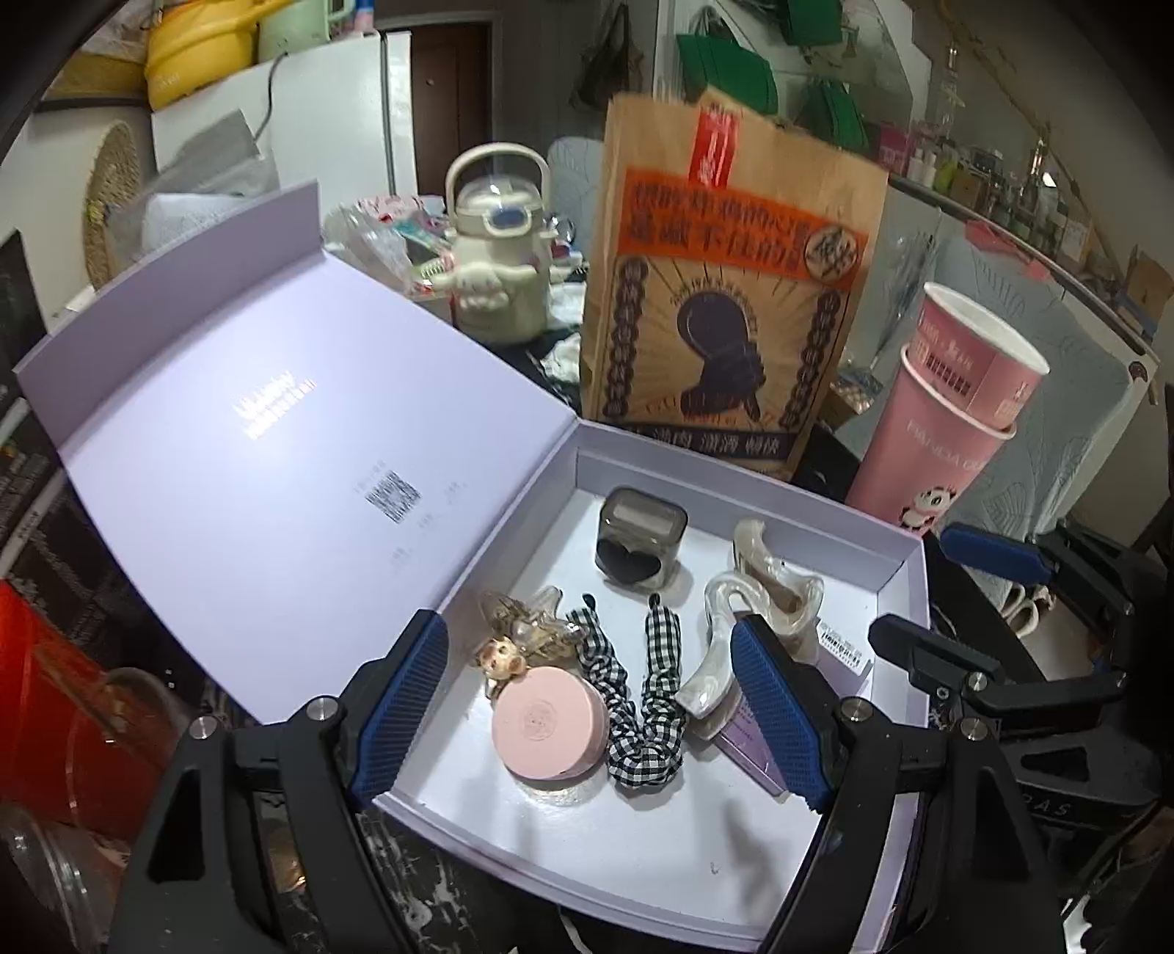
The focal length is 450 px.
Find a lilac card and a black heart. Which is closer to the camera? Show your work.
Lilac card: at (749, 742), depth: about 17.4 cm
Black heart: at (630, 563), depth: about 23.2 cm
Depths: 17.4 < 23.2
Closer to the camera: lilac card
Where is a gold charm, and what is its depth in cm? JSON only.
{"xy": [513, 632], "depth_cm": 19.9}
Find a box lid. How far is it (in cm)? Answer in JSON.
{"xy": [257, 440], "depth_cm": 16.6}
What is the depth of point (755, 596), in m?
0.20
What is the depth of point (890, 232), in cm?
107.0
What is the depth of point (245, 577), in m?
0.14
